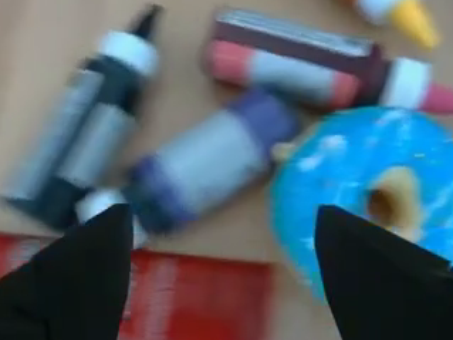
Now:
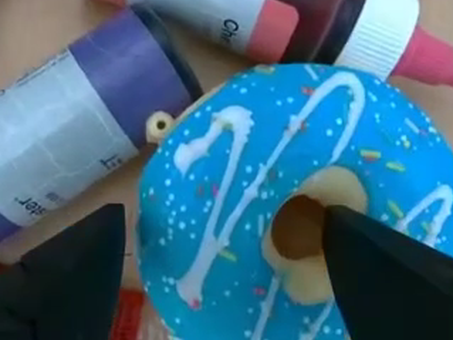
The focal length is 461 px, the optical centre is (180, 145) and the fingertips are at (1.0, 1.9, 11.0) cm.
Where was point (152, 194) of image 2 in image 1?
[286, 189]
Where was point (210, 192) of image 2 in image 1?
[323, 185]
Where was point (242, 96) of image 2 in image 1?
[334, 127]
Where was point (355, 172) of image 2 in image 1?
[411, 167]
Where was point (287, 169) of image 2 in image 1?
[369, 168]
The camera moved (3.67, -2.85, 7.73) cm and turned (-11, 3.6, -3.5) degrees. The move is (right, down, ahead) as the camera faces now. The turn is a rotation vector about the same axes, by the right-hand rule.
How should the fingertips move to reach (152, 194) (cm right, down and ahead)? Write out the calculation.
Same point in image 1: (286, 189)
Lens distortion: small
With the camera's turn undone = (286, 189) rotated by (11, -3.6, 3.5) degrees = (256, 106)
Disparity in x = 256 - 152 = 104 px
Pixels from centre = 256 - 180 = 76 px
Depth = (focal length · move right - pixels from centre · move ahead) / disparity = (461 · 3.67 - 76 · 7.73) / 104 = (1691.87 - 587.48) / 104 = 1104.39 / 104 = 10.6 cm
Right of the camera = (x - centre x) · depth / focal length = (152 - 180) · 10.6 / 461 = -0.6 cm
Down from the camera = (y - centre y) · depth / focal length = (194 - 145) · 10.6 / 461 = 1.1 cm
From the fingertips = (right, down, depth) - fingertips = (-0.6, 1.1, 10.6) - (1.0, 1.9, 11.0) = (-1.6, -0.8, -0.4) cm
Would the fingertips close on that exact spot? yes
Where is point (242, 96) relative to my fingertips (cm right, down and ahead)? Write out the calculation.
Same point in image 1: (334, 127)
Lens distortion: small
With the camera's turn undone = (334, 127) rotated by (11, -3.6, 3.5) degrees = (309, 47)
Disparity in x = 309 - 242 = 67 px
Pixels from centre = 309 - 180 = 129 px
Depth = (focal length · move right - pixels from centre · move ahead) / disparity = (461 · 3.67 - 129 · 7.73) / 67 = (1691.87 - 997.17) / 67 = 694.7 / 67 = 10.4 cm
Right of the camera = (x - centre x) · depth / focal length = (242 - 180) · 10.4 / 461 = 1.4 cm
Down from the camera = (y - centre y) · depth / focal length = (96 - 145) · 10.4 / 461 = -1.1 cm
From the fingertips = (right, down, depth) - fingertips = (1.4, -1.1, 10.4) - (1.0, 1.9, 11.0) = (0.4, -3.0, -0.6) cm
Would the fingertips close on that exact spot? no
